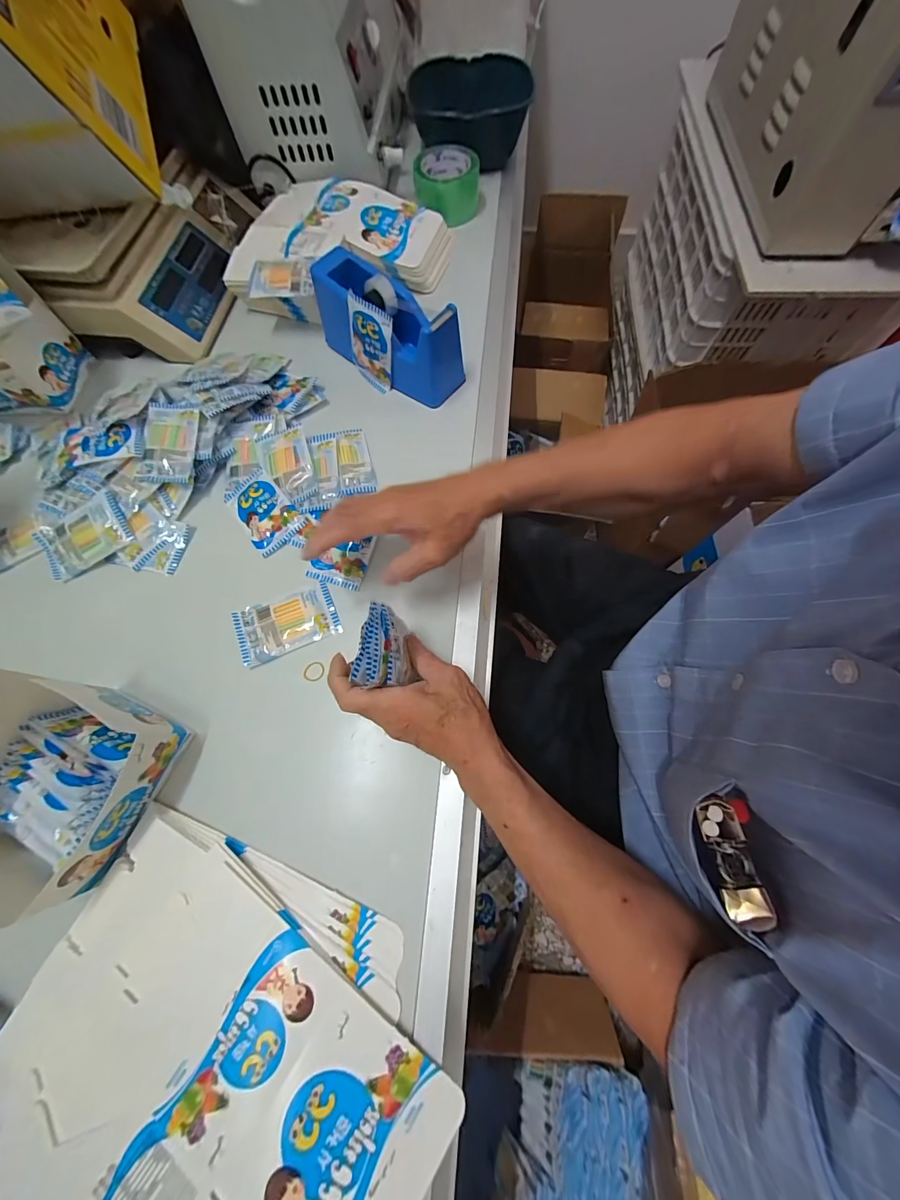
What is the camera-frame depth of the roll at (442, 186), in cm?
61.6
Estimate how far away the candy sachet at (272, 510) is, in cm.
44.5
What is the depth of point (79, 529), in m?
0.424
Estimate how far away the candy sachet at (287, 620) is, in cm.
39.9
